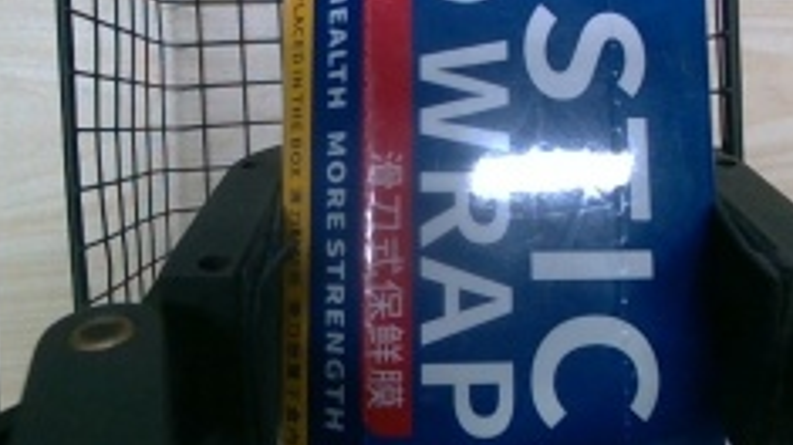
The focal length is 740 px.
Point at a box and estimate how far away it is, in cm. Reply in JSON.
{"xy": [497, 423], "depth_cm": 7.5}
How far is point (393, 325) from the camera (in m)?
0.075
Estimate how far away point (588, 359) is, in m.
0.078
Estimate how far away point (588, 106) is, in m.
0.082
